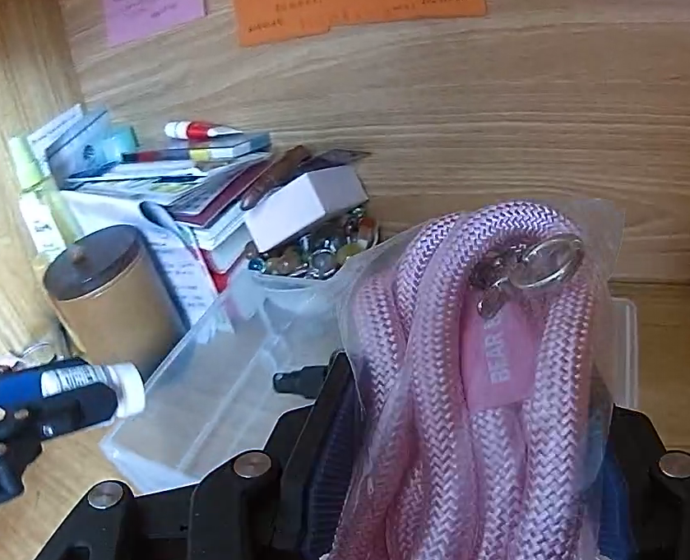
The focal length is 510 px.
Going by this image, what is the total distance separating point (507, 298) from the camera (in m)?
0.108

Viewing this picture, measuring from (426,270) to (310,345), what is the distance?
10.74 inches

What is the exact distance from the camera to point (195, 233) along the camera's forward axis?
1.253 ft

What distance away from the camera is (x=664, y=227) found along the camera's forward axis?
0.317 m

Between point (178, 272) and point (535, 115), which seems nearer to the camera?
point (535, 115)

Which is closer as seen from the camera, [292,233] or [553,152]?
[553,152]

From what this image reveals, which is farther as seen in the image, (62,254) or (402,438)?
(62,254)

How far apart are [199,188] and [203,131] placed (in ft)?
0.352

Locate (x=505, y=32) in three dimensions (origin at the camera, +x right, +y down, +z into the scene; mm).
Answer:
(100, -163, 293)

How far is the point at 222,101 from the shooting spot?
1.427ft

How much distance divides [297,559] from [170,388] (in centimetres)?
24.4

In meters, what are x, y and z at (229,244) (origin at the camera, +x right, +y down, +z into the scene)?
(-0.094, -0.027, 0.403)

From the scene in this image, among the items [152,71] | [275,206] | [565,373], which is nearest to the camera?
[565,373]

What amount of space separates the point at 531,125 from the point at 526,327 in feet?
0.869

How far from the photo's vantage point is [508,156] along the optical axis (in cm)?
34.5

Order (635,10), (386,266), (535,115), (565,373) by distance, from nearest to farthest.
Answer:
1. (565,373)
2. (386,266)
3. (635,10)
4. (535,115)

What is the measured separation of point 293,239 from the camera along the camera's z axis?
0.394 meters

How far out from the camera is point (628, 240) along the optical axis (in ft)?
1.104

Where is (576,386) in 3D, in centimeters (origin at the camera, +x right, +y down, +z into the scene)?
(4.4, 2.1, 8.9)

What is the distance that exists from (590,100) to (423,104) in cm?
12.1

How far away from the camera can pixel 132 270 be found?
354 millimetres

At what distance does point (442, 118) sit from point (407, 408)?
292 millimetres

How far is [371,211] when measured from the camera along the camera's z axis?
427 millimetres
